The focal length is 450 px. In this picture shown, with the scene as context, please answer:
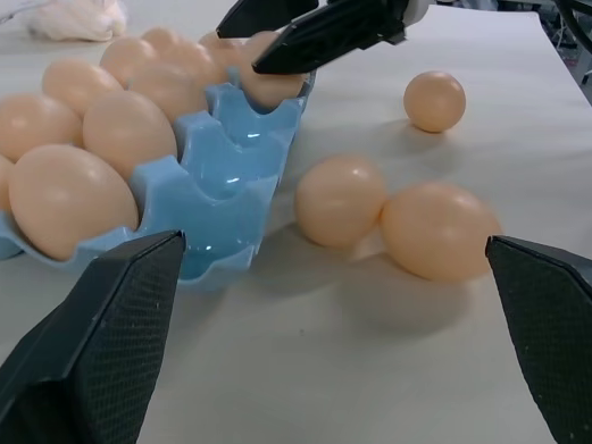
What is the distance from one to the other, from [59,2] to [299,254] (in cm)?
38.0

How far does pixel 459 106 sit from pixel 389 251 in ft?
0.511

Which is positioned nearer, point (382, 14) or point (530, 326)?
point (530, 326)

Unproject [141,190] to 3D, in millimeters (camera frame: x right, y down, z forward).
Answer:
(-61, -13, 177)

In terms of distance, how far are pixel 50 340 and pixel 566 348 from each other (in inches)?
3.09

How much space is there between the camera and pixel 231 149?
216mm

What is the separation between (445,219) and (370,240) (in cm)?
4.1

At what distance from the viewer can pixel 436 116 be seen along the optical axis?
0.959ft

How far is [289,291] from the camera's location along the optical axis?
0.175 metres

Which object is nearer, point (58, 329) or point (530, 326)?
point (58, 329)

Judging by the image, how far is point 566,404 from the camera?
0.071 metres

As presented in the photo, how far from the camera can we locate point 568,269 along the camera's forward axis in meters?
0.073

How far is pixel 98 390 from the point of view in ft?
0.204

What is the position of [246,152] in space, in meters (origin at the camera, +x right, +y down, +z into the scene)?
(-0.024, -0.033, 0.215)

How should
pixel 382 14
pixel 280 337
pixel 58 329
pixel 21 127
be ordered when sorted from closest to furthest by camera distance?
pixel 58 329 → pixel 280 337 → pixel 21 127 → pixel 382 14

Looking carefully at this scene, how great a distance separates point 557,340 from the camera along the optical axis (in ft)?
0.243

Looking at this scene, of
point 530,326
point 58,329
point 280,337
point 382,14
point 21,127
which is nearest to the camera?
point 58,329

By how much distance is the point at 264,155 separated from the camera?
0.213 meters

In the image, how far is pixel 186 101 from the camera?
22.2 cm

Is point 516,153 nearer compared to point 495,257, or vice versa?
point 495,257

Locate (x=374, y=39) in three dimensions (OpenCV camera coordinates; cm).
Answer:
(4.4, -10.3, 24.7)
